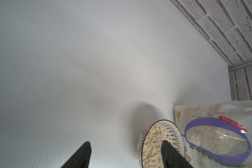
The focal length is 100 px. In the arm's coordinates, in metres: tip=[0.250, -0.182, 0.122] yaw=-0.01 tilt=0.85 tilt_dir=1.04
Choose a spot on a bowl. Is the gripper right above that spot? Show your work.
Bowl: at (140, 139)
Spot straight below the gripper: (100, 128)
Error right in the picture ≈ 0.066 m
Error up in the picture ≈ -0.017 m
Picture right, in the arm's axes = (cos(yaw), sin(yaw)) = (cos(-0.01), sin(-0.01)) = (1.000, -0.010)
Picture up, in the arm's axes = (-sin(yaw), cos(yaw)) = (0.010, 1.000)
Move = error right × picture right + error up × picture up = 0.066 × (1.000, -0.010) + (-0.017) × (0.010, 1.000) = (0.066, -0.018) m
Target = tip + move = (0.250, -0.182) + (0.066, -0.018) = (0.316, -0.200) m
Distance to move = √(0.066² + (-0.018)²) = 0.068 m
Lined up (within 0.02 m)? 0.068 ≥ 0.02, so no
